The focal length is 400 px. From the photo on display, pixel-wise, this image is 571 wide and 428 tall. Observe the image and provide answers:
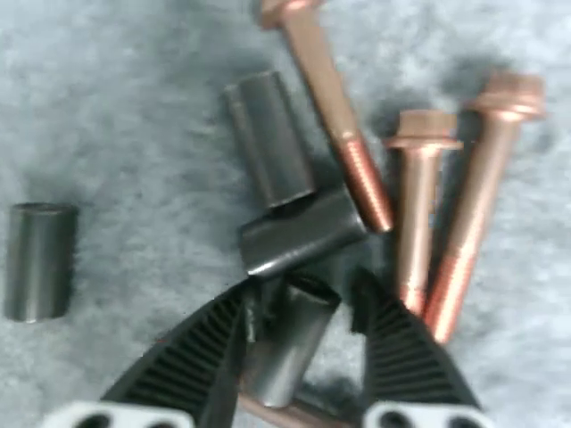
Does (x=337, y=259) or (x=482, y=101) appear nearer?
(x=482, y=101)

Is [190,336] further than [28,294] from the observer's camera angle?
No

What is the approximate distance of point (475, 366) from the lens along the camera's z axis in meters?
0.117

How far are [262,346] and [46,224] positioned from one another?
0.071m

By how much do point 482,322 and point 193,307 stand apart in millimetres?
86

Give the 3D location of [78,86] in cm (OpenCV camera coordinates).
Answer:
(-6.4, -3.8, 12.0)

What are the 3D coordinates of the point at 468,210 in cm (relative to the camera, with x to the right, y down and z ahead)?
(4.3, -0.1, 10.1)

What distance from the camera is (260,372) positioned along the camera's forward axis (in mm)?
112

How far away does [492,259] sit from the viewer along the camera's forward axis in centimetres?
11.2

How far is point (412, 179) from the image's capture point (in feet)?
0.327

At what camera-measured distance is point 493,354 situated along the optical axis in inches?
4.56

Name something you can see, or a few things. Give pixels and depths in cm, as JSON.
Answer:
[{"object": "bolts", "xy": [415, 209], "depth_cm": 10.1}]

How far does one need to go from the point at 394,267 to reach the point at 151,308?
7.7 centimetres

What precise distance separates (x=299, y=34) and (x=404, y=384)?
84mm

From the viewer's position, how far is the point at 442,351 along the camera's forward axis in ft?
0.293

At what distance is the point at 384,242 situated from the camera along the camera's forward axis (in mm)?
116

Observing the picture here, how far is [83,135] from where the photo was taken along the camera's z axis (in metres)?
0.122

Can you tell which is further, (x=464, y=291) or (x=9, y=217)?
(x=9, y=217)
